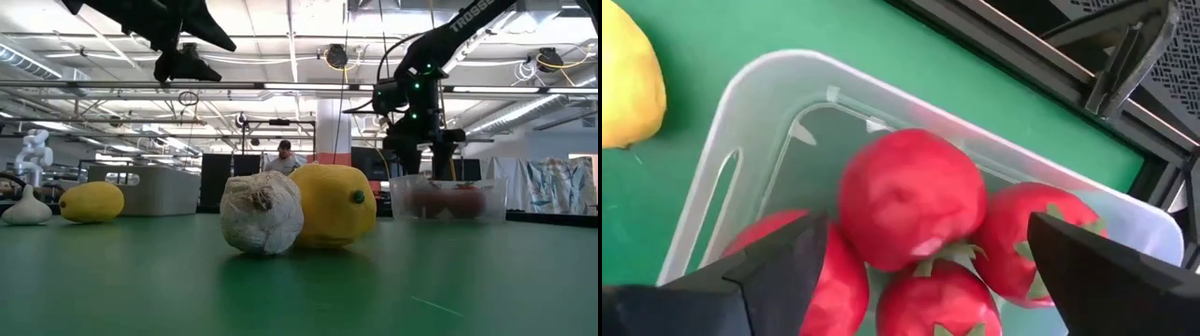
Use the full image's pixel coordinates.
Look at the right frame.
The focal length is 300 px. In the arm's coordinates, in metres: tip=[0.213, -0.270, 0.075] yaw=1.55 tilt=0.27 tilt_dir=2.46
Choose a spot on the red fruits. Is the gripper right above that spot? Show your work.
Red fruits: pixel (911, 201)
Spot straight below the gripper: (924, 214)
Error right in the image: about -0.005 m
Error up in the image: about 0.005 m
Image right, in the arm's axes = (cos(yaw), sin(yaw)) = (cos(1.55), sin(1.55)) = (0.021, 1.000)
Image up, in the arm's axes = (-sin(yaw), cos(yaw)) = (-1.000, 0.021)
Move = error right * image right + error up * image up = -0.005 * (0.021, 1.000) + 0.005 * (-1.000, 0.021) = (-0.005, -0.005) m
Goal = tip + move = (0.213, -0.270) + (-0.005, -0.005) = (0.208, -0.275) m
Distance to move = sqrt((-0.005)^2 + (-0.005)^2) = 0.007 m
Lined up (within 0.02 m)? 0.007 < 0.02, so yes
